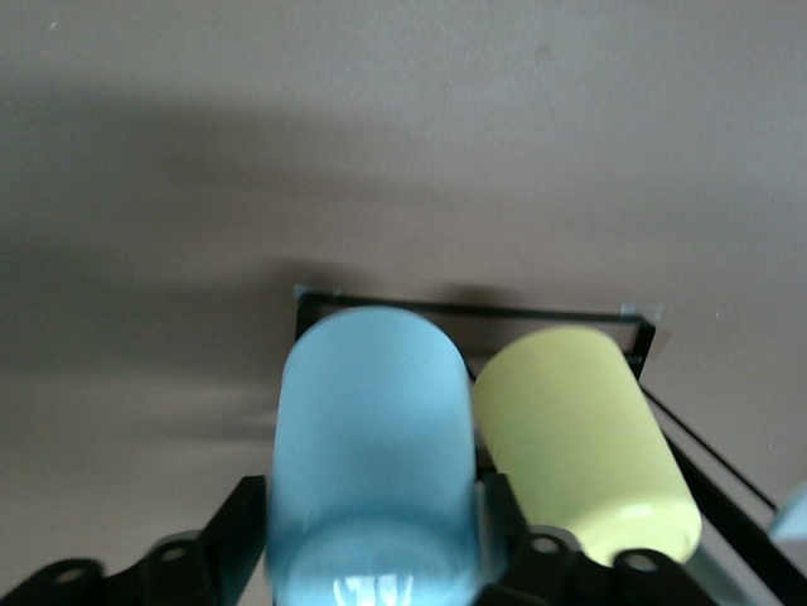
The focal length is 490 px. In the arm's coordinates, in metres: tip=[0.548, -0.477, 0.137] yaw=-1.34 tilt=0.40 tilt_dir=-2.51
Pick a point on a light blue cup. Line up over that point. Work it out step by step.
Light blue cup: at (373, 516)
Spot straight below the gripper: (350, 312)
Offset right in the image ≈ -0.003 m
Offset up in the image ≈ 0.028 m (as if seen from straight overhead; perspective puts the point's pixel below the landing spot)
Image right, in the arm's axes = (cos(yaw), sin(yaw)) = (cos(-1.34), sin(-1.34)) = (0.229, -0.973)
Image up, in the arm's axes = (-sin(yaw), cos(yaw)) = (0.973, 0.229)
Move = offset right · image right + offset up · image up = -0.003 · (0.229, -0.973) + 0.028 · (0.973, 0.229) = (0.027, 0.009) m
New position = tip + move = (0.548, -0.477) + (0.027, 0.009) = (0.575, -0.468) m
Length of the move = √(0.027² + 0.009²) = 0.028 m
Lined up to begin with (within 0.02 m)? 0.028 ≥ 0.02, so no
